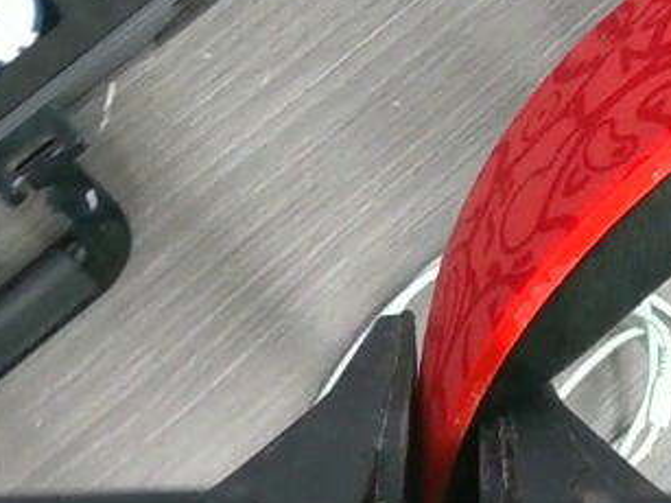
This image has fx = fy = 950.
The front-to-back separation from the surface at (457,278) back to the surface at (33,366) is 27.5 cm.
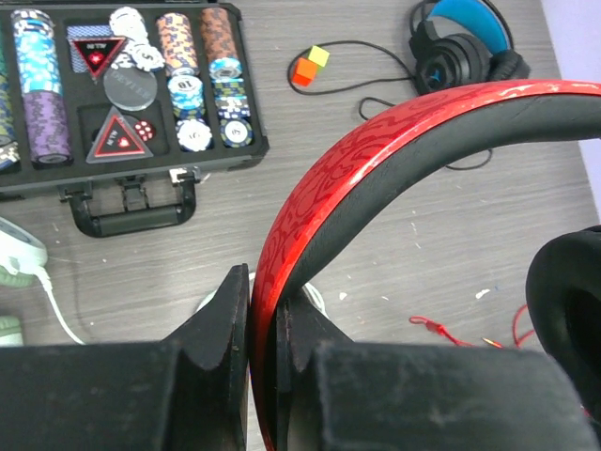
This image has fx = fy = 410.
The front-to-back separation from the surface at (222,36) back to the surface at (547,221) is 22.4 cm.
